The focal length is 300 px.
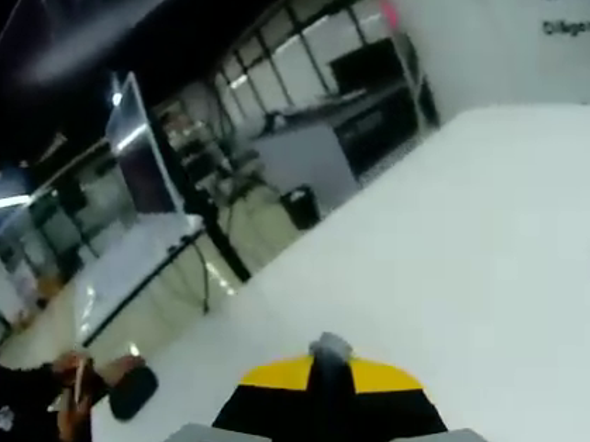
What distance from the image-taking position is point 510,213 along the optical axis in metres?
0.320

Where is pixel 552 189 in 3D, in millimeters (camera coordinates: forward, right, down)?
(306, 364, -46)

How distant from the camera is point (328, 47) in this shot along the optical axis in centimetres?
342.3

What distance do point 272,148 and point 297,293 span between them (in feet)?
7.160

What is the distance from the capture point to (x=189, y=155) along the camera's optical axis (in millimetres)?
4354

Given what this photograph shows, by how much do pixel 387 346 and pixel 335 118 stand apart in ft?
6.132

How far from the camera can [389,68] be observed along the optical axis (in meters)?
2.341

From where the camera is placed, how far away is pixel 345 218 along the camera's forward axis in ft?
1.727

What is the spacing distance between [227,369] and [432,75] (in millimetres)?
2497

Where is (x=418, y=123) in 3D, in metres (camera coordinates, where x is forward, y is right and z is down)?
(2.335, 1.063, -0.858)

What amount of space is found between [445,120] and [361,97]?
0.824 m

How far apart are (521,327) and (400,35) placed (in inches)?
96.39

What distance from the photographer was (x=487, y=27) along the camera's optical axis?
150.2 cm

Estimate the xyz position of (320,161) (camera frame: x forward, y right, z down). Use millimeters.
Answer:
(2161, 184, -440)

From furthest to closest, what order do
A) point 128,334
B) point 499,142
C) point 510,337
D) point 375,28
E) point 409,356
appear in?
1. point 375,28
2. point 128,334
3. point 499,142
4. point 409,356
5. point 510,337

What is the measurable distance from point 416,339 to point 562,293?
6.07 inches

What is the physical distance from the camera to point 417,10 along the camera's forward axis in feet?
5.798

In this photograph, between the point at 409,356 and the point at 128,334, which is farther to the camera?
the point at 128,334

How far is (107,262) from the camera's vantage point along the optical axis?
53.1 centimetres

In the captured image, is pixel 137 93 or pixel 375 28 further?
pixel 375 28

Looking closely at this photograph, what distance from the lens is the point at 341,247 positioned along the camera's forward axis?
449mm

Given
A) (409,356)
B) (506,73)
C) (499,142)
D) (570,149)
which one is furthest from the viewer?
(506,73)

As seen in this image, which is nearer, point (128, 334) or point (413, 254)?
point (413, 254)
